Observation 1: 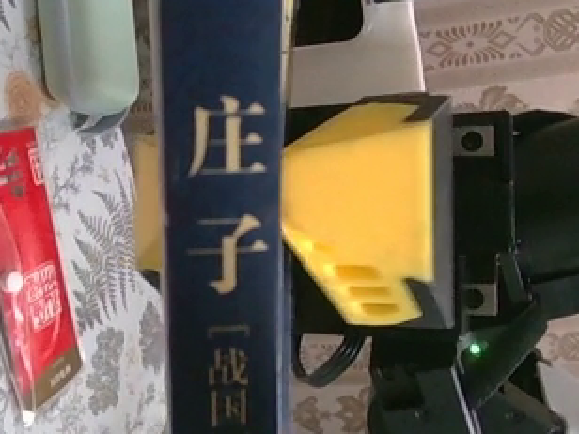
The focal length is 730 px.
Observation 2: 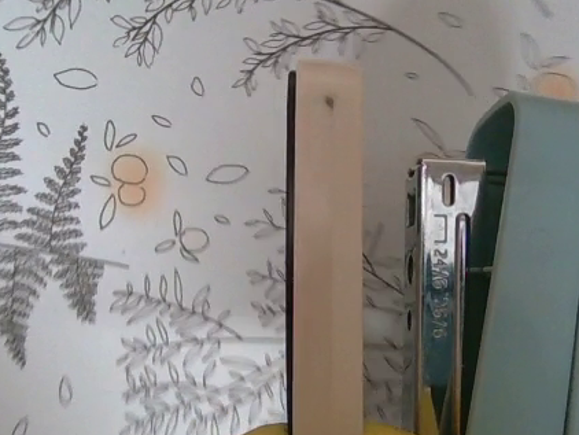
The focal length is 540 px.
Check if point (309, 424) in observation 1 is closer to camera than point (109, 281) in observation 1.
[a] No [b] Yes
a

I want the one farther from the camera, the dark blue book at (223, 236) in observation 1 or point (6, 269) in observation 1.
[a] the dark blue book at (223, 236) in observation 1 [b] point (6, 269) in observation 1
b

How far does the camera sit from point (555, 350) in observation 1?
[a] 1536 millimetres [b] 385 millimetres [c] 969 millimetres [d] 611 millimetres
d

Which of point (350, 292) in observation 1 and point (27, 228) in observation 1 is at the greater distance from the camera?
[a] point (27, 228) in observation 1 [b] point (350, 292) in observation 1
a

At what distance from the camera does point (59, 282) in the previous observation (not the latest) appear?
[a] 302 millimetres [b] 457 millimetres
b

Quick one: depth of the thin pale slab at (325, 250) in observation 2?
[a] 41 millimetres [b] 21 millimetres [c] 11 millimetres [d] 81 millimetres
d

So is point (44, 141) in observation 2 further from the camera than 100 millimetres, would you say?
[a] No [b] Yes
b

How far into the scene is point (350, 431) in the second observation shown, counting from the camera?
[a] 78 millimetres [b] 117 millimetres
a

